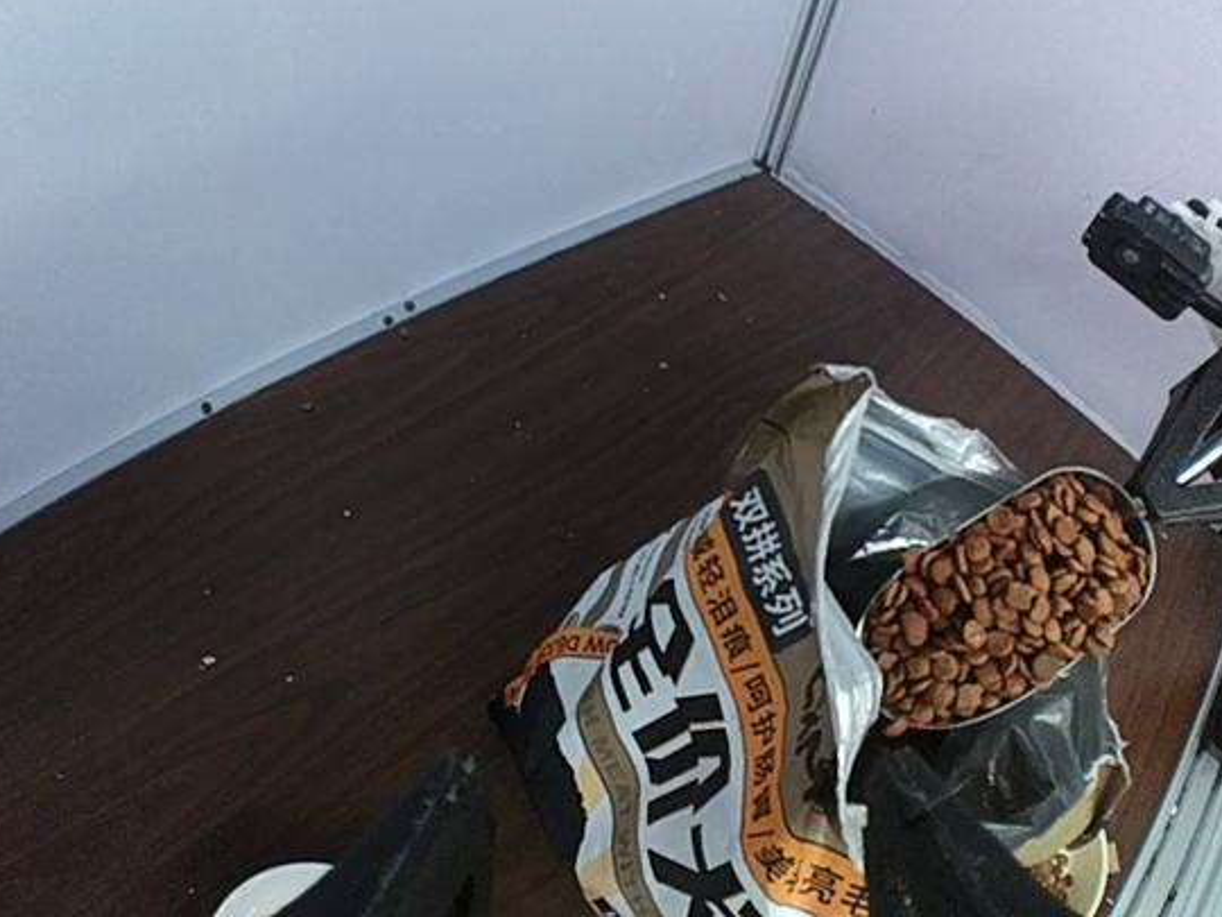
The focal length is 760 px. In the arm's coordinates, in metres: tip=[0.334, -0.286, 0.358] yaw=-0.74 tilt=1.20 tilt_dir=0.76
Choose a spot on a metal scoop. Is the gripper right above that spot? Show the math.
Metal scoop: pixel (1010, 596)
Going straight down, the gripper lands: below the picture
Gap right in the picture ≈ 0.116 m
Gap up in the picture ≈ 0.078 m
Picture right, in the arm's axes = (cos(yaw), sin(yaw)) = (cos(-0.74), sin(-0.74)) = (0.738, -0.674)
Picture up, in the arm's axes = (-sin(yaw), cos(yaw)) = (0.674, 0.738)
Move = gap right × picture right + gap up × picture up = 0.116 × (0.738, -0.674) + 0.078 × (0.674, 0.738) = (0.138, -0.021) m
New position = tip + move = (0.334, -0.286) + (0.138, -0.021) = (0.472, -0.307) m
Distance to move = √(0.138² + (-0.021)²) = 0.140 m
Lined up (within 0.02 m)? 0.140 ≥ 0.02, so no
